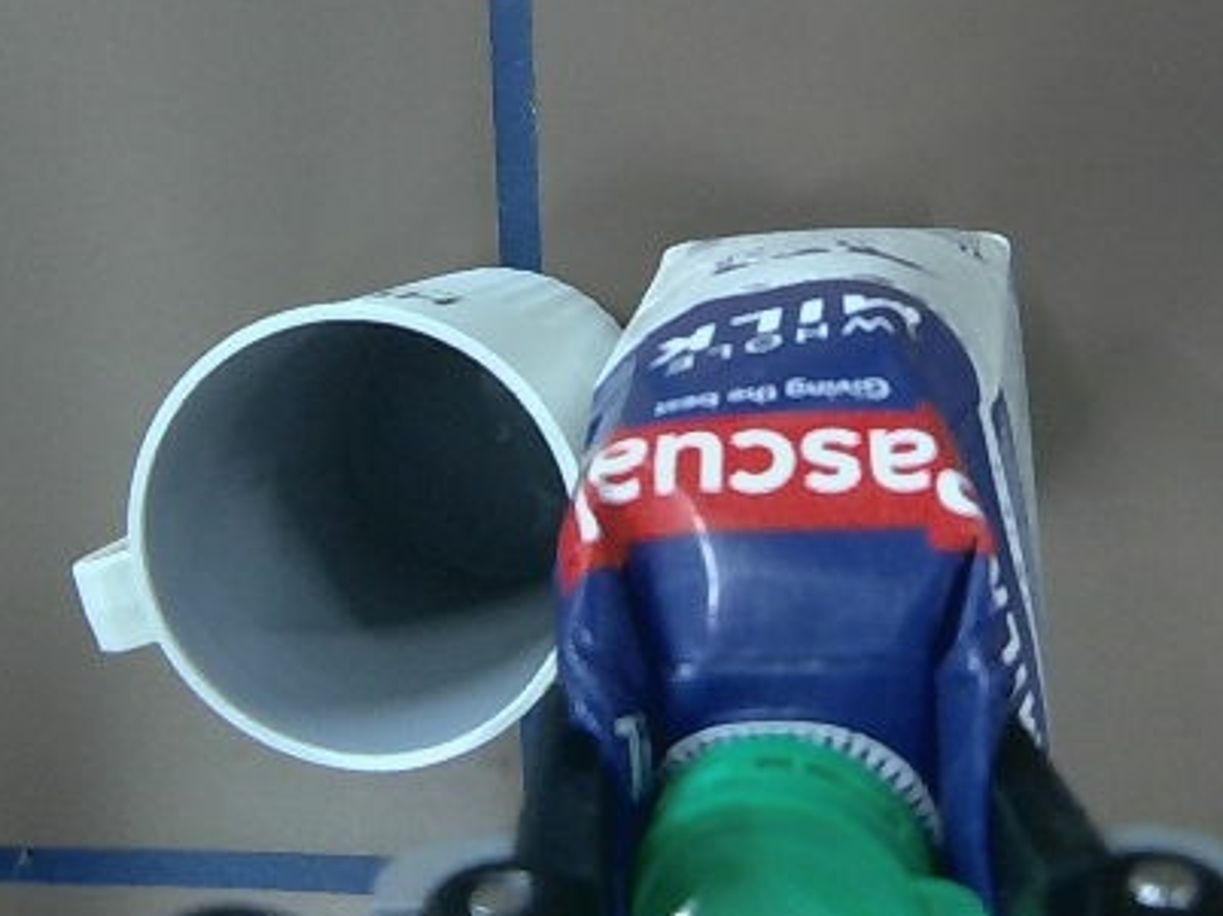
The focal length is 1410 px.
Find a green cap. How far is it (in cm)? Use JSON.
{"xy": [783, 862], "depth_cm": 12.9}
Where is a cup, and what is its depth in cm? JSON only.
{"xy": [351, 482], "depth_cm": 32.9}
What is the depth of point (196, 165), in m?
0.338
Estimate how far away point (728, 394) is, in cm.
16.6
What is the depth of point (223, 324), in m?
0.341
